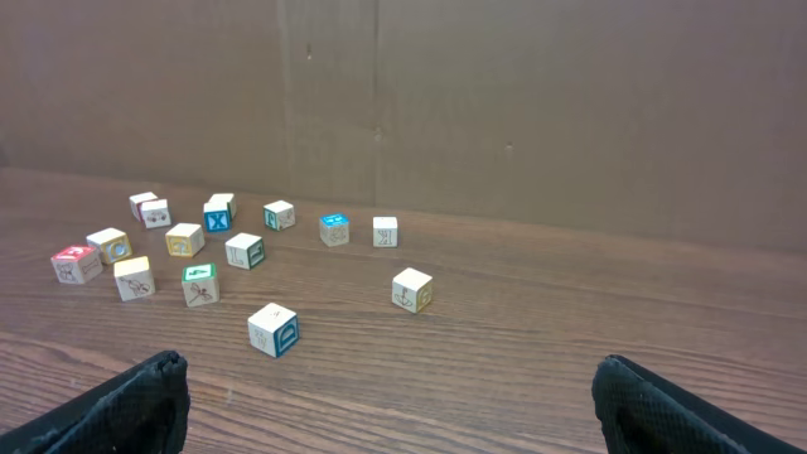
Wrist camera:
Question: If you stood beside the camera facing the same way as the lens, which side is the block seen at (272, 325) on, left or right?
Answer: left

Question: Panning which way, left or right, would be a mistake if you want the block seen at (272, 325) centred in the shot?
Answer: right

